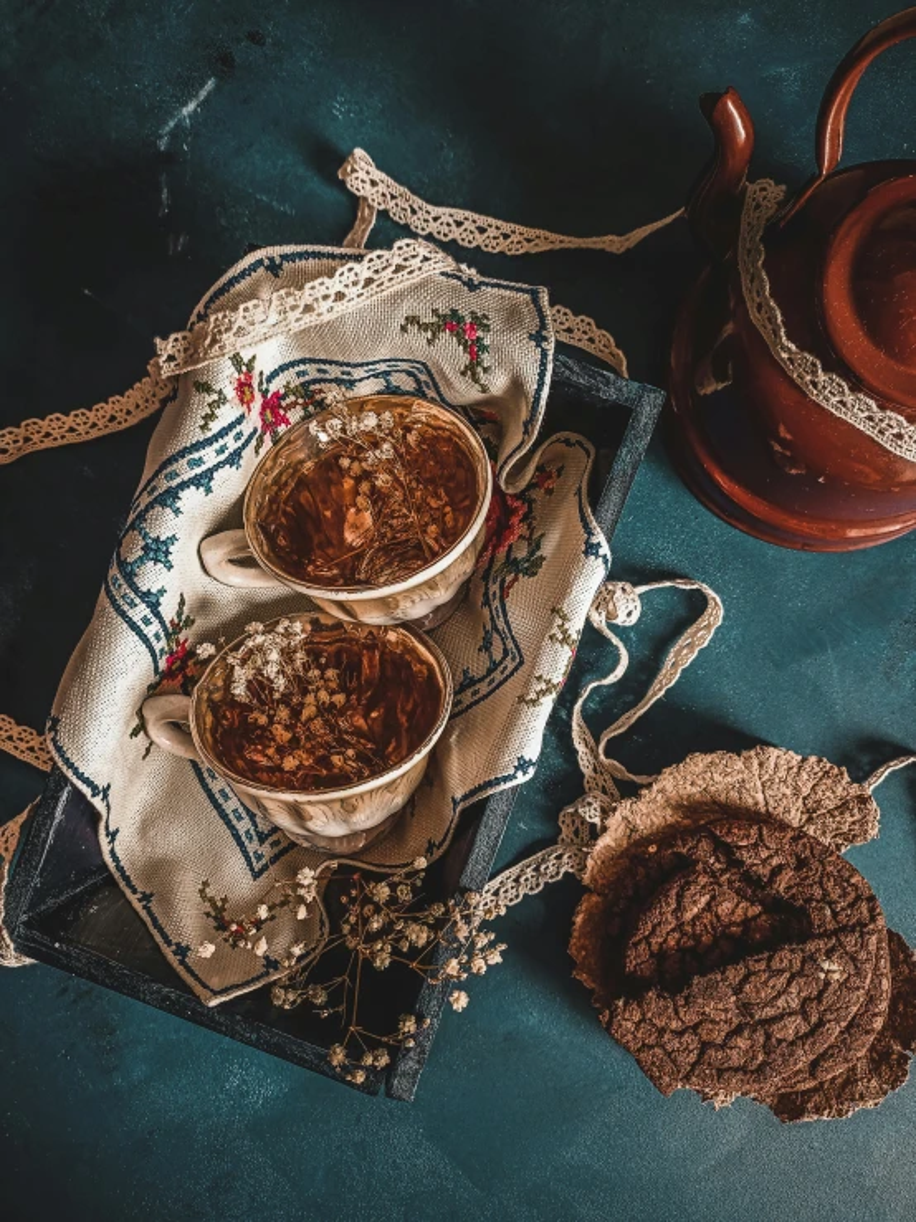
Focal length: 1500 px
<question>What depth does the camera see the embroidered linen cloth @ (x=189, y=606) at (centimetres)? Return JSON.</question>
<answer>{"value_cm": 52.3}</answer>
<question>What's the span of the tea cup rim @ (x=354, y=786) along its longest direction (centimetres)? Return JSON.</question>
<answer>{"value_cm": 9.1}</answer>
<question>the dried flower sprig @ (x=387, y=945), width
Use centimetres. Return JSON.</question>
<answer>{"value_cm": 6.7}</answer>
